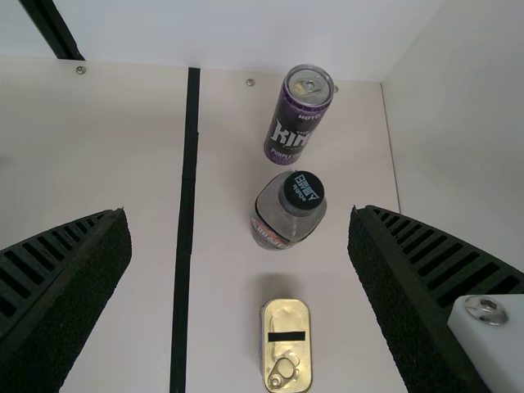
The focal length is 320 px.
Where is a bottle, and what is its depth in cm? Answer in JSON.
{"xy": [291, 205], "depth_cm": 28.5}
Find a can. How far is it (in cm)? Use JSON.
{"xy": [308, 88], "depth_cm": 34.2}
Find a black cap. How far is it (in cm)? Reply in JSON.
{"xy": [303, 186], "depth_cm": 29.1}
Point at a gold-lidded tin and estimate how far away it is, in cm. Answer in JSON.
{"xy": [284, 318], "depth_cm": 36.7}
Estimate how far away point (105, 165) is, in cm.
43.8
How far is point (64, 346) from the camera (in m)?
0.07
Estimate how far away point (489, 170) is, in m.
0.33
